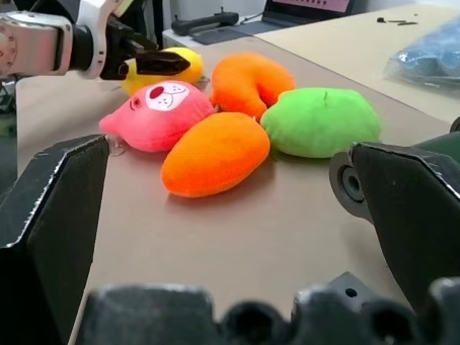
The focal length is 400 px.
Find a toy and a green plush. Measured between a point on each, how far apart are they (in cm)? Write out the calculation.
Toy: pixel (159, 114), depth ~ 36.9 cm
Green plush: pixel (312, 122), depth ~ 34.4 cm
Offset in the image plane ~ 13.4 cm
Depth offset = 36.9 - 34.4 = 2.5 cm
Distance = sqrt(offset in the image plane**2 + depth offset**2) = sqrt(13.4**2 + 2.5**2) = 13.6 cm
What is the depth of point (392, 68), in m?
0.49
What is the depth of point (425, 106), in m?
0.43
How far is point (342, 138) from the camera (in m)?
0.34
